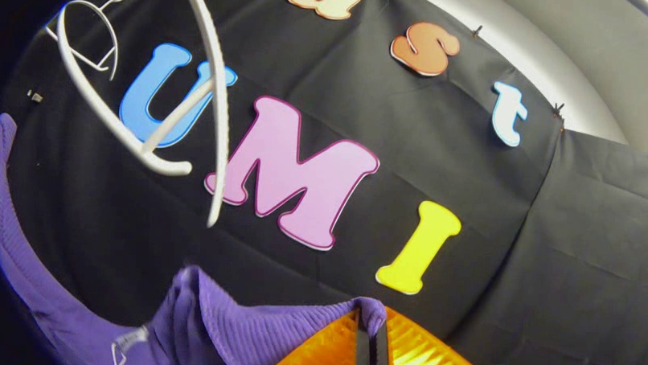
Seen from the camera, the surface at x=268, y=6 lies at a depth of 60.1 cm.
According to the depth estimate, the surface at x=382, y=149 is 60.9 cm from the camera.
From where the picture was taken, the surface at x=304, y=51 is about 60.9 cm away.
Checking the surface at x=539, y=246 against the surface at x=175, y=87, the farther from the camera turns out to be the surface at x=539, y=246.
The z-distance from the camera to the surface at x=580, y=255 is 58.4 cm.
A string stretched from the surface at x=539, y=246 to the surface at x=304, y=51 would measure 111.2 cm.
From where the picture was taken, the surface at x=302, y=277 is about 53.5 cm away.
